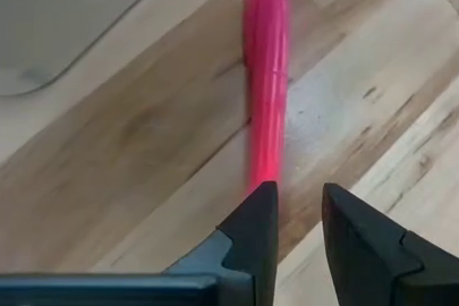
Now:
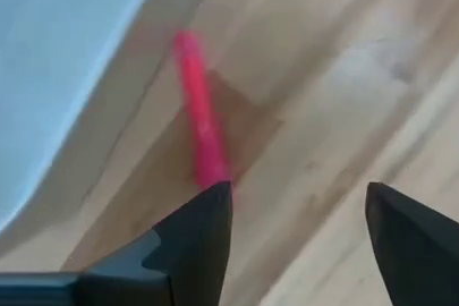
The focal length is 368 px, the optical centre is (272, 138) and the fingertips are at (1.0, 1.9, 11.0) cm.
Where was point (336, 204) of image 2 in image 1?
[393, 142]
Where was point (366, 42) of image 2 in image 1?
out of view
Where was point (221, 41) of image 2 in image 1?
out of view
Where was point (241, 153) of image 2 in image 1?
[296, 58]
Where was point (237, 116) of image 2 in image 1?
[298, 14]
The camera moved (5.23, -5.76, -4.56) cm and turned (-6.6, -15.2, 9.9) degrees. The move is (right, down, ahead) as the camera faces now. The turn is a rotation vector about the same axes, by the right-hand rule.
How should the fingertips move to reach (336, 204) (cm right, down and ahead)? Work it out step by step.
In image 1: (393, 142)
Lens distortion: small
With the camera's turn undone = (393, 142) rotated by (6.6, 15.2, -9.9) degrees = (511, 64)
Disparity in x = 511 - 336 = 175 px
Pixels from centre = 511 - 272 = 239 px
Depth = (focal length * move right - pixels from centre * move ahead) / disparity = (368 * 5.23 - 239 * (-4.56)) / 175 = (1924.64 - (-1089.84)) / 175 = 3014.48 / 175 = 17.2 cm
Right of the camera = (x - centre x) * depth / focal length = (336 - 272) * 17.2 / 368 = 3.0 cm
Down from the camera = (y - centre y) * depth / focal length = (204 - 138) * 17.2 / 368 = 3.1 cm
From the fingertips = (right, down, depth) - fingertips = (3.0, 3.1, 17.2) - (1.0, 1.9, 11.0) = (2.0, 1.2, 6.2) cm
Is that point where the fingertips would close? no
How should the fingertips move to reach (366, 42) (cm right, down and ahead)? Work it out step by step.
In image 1: out of view, so can't triangulate
Depth by eye ≈ 17.1 cm
Right of the camera = (x - centre x) * depth / focal length = (366 - 272) * 17.1 / 368 = 4.4 cm
Down from the camera = (y - centre y) * depth / focal length = (42 - 138) * 17.1 / 368 = -4.5 cm
From the fingertips = (right, down, depth) - fingertips = (4.4, -4.5, 17.1) - (1.0, 1.9, 11.0) = (3.4, -6.4, 6.1) cm
Is that point where the fingertips would close? no
